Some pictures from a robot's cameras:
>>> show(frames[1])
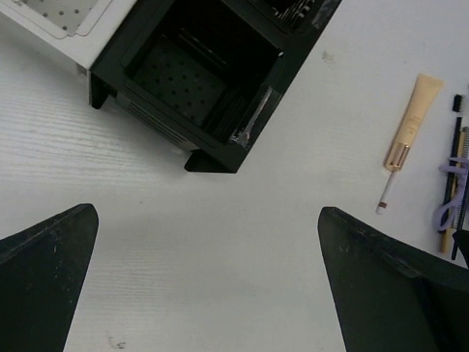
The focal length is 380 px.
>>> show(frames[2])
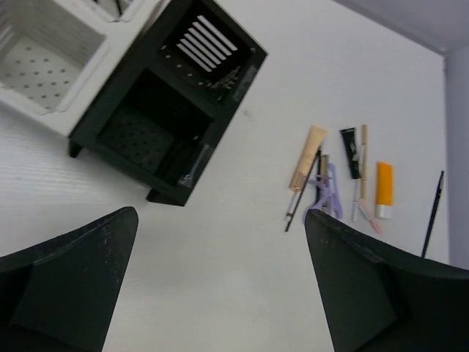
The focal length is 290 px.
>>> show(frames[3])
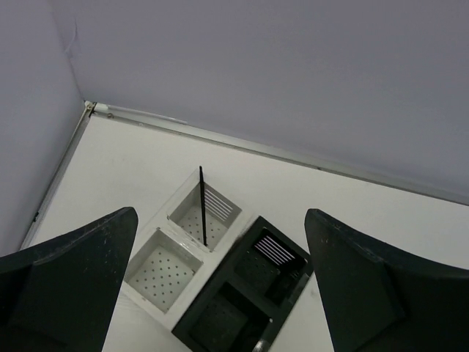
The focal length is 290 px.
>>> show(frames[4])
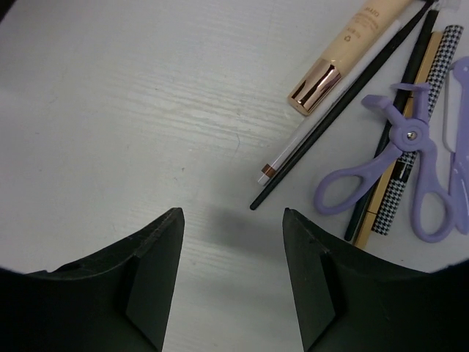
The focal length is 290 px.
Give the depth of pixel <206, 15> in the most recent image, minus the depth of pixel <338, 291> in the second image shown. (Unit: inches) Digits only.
3.2

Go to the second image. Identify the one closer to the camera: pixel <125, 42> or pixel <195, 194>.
pixel <125, 42>

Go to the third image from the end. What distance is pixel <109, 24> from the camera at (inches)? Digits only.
9.0

